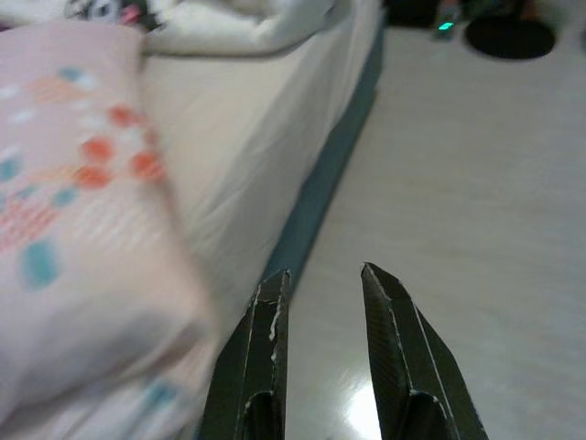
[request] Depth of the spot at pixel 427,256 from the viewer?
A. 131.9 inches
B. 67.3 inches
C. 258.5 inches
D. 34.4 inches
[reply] D
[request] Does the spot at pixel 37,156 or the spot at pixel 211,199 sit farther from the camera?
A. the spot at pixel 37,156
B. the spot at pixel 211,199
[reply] B
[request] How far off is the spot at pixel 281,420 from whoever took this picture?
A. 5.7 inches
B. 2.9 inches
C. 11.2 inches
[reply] B
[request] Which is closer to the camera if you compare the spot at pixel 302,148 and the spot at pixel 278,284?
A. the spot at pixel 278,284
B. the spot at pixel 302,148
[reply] A
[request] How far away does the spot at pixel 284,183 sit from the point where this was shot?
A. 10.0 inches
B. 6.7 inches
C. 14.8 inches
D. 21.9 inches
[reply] D
